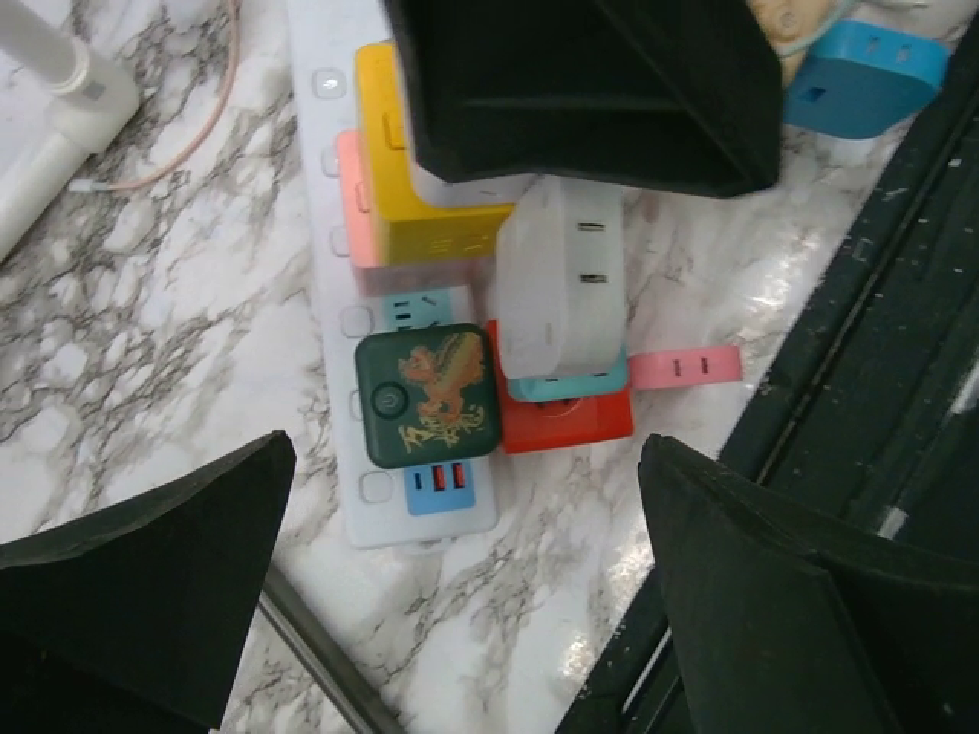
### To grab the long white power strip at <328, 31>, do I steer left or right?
Left

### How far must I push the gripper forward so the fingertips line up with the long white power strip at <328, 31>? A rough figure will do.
Approx. 0.26 m

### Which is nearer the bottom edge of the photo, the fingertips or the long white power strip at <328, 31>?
The fingertips

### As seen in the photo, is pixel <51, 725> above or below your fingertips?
Below

